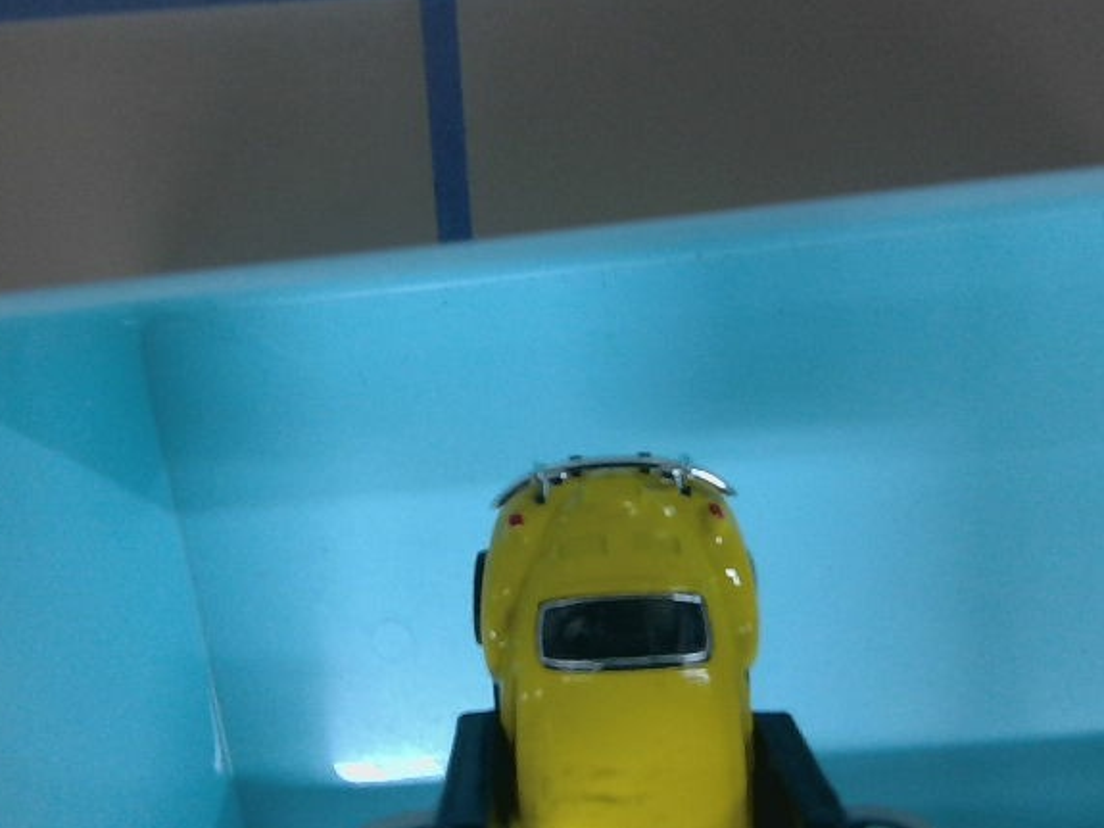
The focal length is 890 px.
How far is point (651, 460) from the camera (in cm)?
15.8
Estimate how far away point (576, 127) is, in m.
0.26
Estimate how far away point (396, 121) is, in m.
0.26
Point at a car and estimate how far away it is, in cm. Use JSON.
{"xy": [617, 604], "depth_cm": 13.8}
